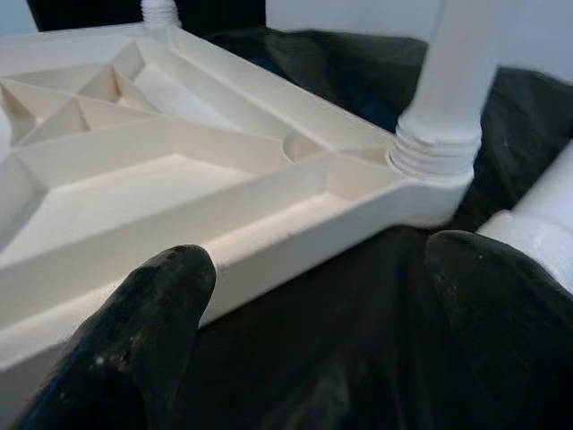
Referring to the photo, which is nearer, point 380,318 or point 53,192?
point 380,318

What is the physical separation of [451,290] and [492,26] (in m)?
0.14

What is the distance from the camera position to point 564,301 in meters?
0.06

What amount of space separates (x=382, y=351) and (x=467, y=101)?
128mm

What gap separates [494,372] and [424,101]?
0.15 m

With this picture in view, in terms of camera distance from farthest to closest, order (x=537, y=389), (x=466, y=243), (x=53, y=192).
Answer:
(x=53, y=192), (x=466, y=243), (x=537, y=389)

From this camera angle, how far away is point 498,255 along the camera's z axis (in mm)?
74

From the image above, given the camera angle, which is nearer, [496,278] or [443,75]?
[496,278]

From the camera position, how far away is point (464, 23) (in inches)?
6.48

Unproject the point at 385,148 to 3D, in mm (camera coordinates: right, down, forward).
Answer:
(64, -41, 234)

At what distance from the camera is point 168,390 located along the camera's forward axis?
69 mm

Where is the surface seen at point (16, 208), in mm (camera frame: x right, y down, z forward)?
(-154, -2, 205)

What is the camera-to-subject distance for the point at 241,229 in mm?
201

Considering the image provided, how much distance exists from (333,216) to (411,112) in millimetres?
71

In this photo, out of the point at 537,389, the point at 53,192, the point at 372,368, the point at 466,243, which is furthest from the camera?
the point at 53,192

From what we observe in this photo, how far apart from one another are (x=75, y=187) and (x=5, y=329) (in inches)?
4.31

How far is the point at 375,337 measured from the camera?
0.15 meters

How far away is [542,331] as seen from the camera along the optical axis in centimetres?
6.1

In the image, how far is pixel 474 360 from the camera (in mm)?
75

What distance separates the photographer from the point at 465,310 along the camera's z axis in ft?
0.26

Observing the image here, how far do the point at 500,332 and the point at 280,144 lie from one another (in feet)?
0.58

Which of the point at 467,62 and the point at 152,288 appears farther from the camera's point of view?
the point at 467,62

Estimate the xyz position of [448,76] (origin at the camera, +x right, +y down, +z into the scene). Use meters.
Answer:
(0.079, -0.066, 0.175)
